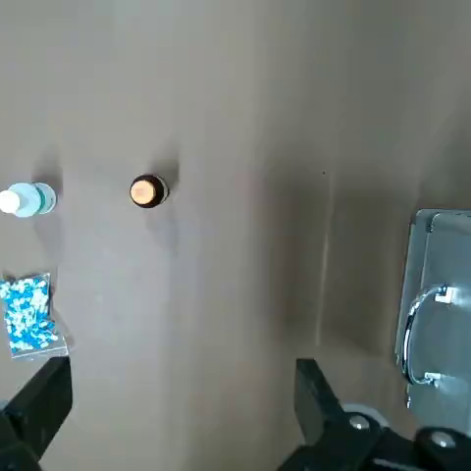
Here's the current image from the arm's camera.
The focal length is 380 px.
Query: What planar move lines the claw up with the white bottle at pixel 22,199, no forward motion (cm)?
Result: left by 23.2 cm; up by 6.1 cm
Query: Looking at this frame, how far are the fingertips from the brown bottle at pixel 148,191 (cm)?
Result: approx. 34.3 cm
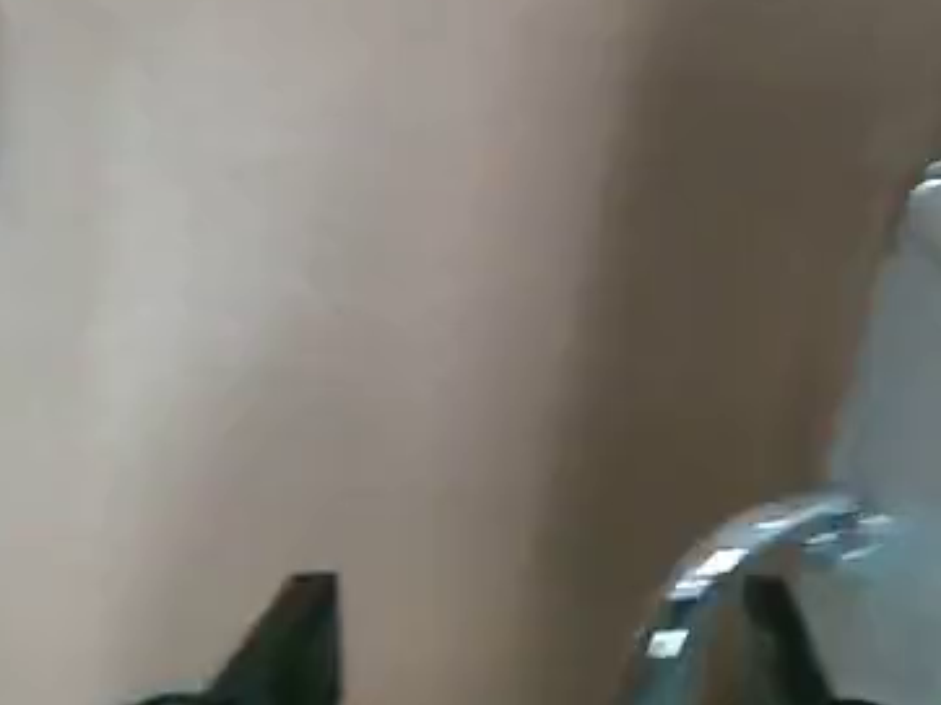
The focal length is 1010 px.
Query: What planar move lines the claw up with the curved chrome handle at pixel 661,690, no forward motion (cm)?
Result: right by 2.1 cm; down by 4.4 cm
